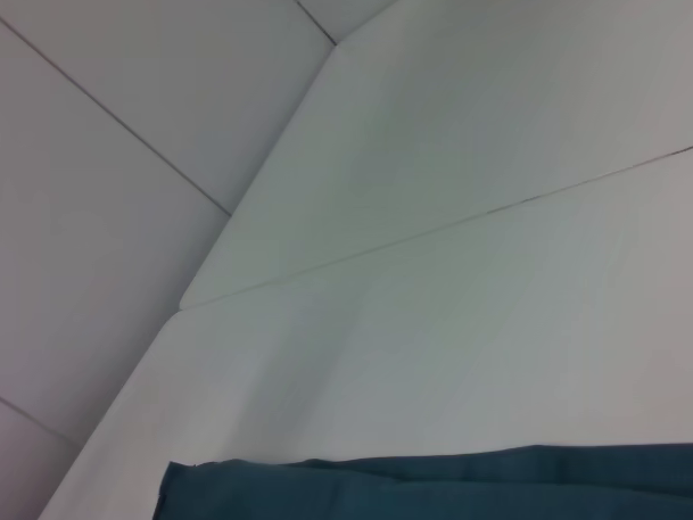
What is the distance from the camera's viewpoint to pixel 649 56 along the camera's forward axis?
481mm

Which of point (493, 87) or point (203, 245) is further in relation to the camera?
point (203, 245)

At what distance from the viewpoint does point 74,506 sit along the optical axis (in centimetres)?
75.4

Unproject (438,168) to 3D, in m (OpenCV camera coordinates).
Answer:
(0.082, -0.081, 0.613)

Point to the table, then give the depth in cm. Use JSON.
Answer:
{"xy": [432, 362], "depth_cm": 44.1}

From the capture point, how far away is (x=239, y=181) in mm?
1087

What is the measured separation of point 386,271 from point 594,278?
0.210 m

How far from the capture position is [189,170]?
3.409 feet

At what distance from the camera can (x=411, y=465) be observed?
1.293 feet

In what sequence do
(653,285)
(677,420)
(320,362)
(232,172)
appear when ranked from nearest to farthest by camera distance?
(677,420) < (653,285) < (320,362) < (232,172)

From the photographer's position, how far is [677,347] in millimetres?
316

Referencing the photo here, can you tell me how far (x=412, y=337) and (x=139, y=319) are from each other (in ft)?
1.989

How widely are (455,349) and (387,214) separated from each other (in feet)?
0.735

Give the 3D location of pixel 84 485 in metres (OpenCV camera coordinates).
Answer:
(-0.290, 0.250, 0.771)

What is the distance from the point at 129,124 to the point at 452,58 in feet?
1.592

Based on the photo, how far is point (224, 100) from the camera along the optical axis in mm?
1082

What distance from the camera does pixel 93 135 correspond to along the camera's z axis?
958mm

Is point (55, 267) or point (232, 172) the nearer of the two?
point (55, 267)
